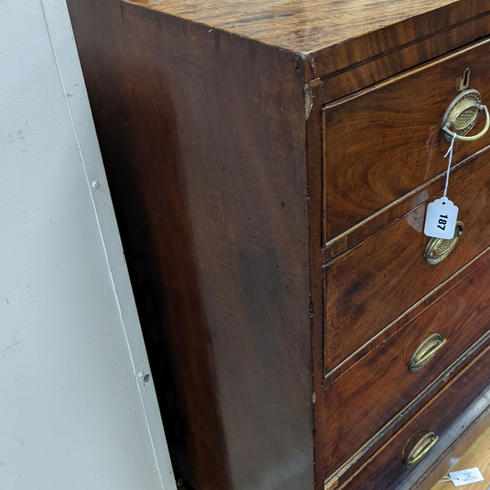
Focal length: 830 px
which is nearer, the drawer front near (450, 413) or the white string tag near (442, 208)
white string tag

What is the length of the white string tag near (442, 208) at its widest or tallest, whichever is longer? Give it in cm. Digits only.
14

Any idea how wide the white string tag near (442, 208) is? Give it in cm. Digits only.
4

